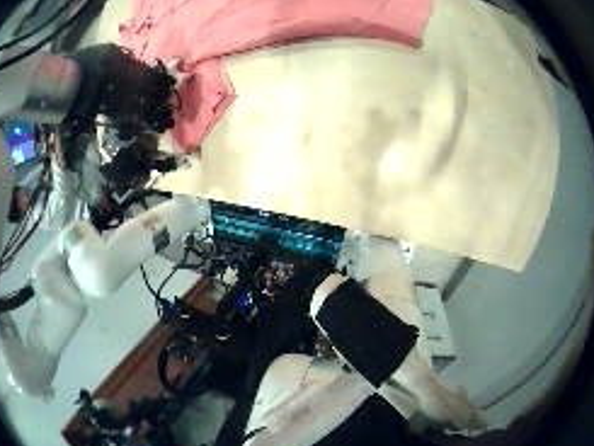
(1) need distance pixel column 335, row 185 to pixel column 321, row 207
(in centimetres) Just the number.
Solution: 4.4
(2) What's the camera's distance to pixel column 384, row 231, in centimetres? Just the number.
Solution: 28.9
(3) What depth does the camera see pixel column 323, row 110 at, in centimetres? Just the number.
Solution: 23.2
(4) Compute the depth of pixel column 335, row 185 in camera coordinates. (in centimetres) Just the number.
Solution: 27.7
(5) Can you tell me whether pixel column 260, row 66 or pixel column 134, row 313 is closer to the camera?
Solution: pixel column 260, row 66
